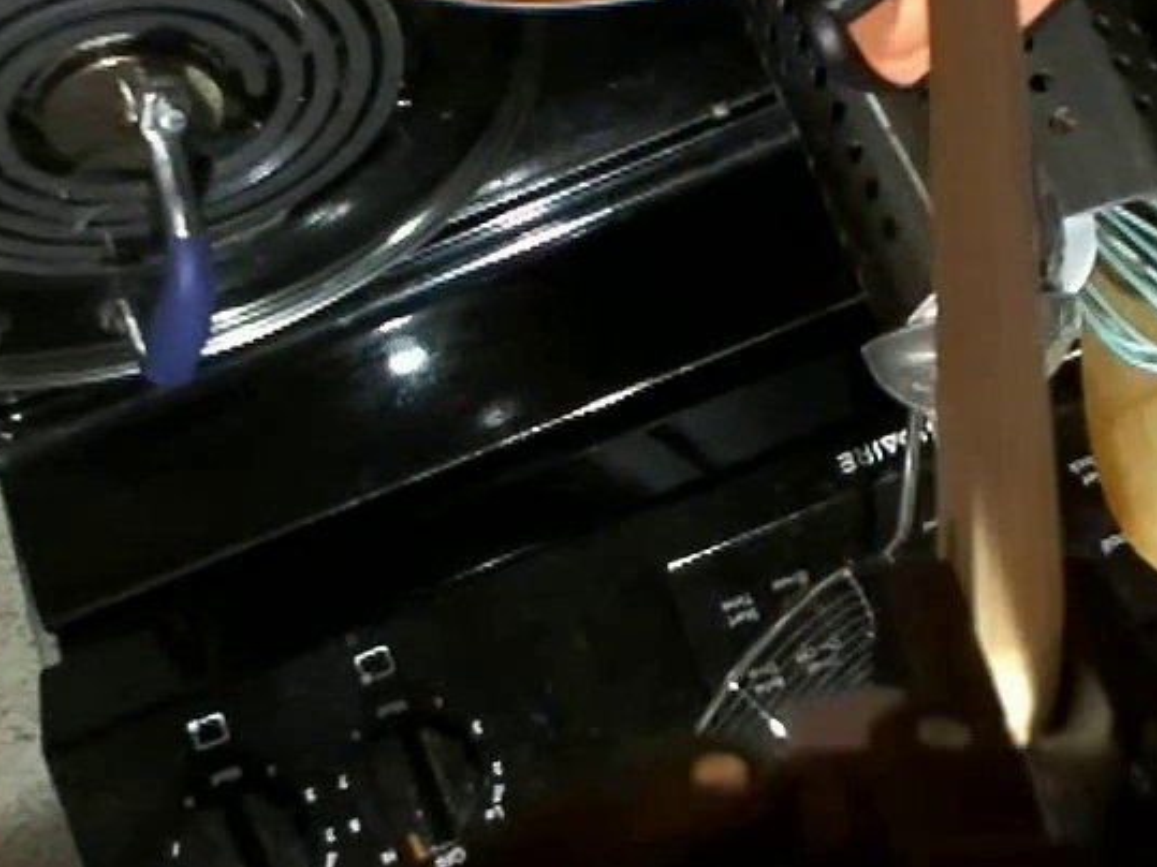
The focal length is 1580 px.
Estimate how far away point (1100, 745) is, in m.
0.14
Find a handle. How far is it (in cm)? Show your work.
Position in the image: (179, 329)
Edge pixels: (171, 94), (181, 382)
Size in pixels = sqrt((181 - 171)^2 + (382 - 94)^2) = 288 px
True size: about 9.3 cm
Depth = focal length * true size / size in pixels = 1580 * 9.3 / 288 = 51.0 cm
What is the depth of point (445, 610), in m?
0.63
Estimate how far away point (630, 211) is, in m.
0.69
